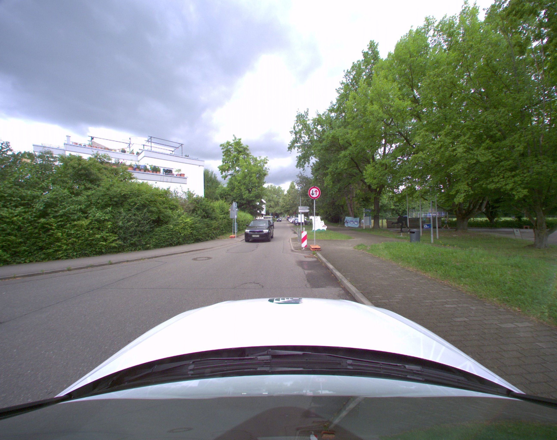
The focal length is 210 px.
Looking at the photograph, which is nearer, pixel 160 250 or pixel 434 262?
pixel 434 262

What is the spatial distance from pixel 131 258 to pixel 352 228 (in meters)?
29.6

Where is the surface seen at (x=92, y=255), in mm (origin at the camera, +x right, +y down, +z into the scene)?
(-7717, 1461, 8483)

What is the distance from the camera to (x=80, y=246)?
818 cm

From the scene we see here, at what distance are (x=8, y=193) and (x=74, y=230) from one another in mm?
2092

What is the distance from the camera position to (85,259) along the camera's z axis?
25.9ft

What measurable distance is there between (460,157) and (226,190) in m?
29.3

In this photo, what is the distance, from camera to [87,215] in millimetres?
8333

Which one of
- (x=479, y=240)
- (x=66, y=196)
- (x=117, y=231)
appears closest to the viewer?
(x=66, y=196)

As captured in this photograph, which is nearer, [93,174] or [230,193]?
[93,174]

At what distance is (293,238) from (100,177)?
38.0 feet

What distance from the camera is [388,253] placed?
23.6ft

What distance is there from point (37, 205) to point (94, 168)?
3.11 m

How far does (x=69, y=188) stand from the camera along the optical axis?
8.49m

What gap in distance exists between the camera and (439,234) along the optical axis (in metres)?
19.0

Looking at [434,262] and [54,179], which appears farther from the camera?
[54,179]

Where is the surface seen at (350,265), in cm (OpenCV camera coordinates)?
(209, 140, 635)

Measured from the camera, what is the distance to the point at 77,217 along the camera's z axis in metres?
7.93

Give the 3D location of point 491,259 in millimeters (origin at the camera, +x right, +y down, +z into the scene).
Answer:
(5029, 972, 5022)

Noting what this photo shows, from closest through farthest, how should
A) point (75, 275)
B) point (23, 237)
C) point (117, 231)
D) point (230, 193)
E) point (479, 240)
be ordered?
point (75, 275), point (23, 237), point (117, 231), point (479, 240), point (230, 193)

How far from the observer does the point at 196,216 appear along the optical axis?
14095mm

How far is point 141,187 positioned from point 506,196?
19770 millimetres

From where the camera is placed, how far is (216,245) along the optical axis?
12.9m
